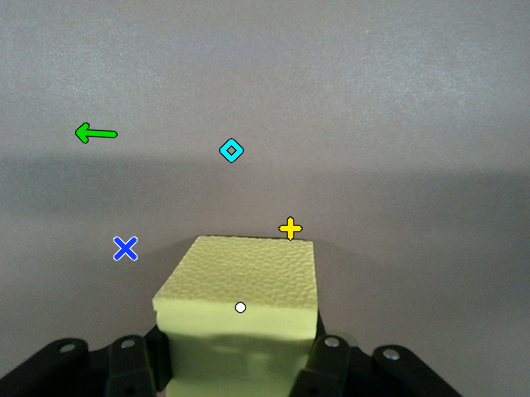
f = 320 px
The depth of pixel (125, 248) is 17.1 cm.
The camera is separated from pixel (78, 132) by 15.7 cm.
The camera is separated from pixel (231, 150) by 15.9 cm.
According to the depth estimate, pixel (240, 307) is 11.4 cm from the camera.
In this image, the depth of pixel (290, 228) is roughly 16.8 cm.
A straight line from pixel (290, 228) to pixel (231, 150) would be 5.0 cm long.
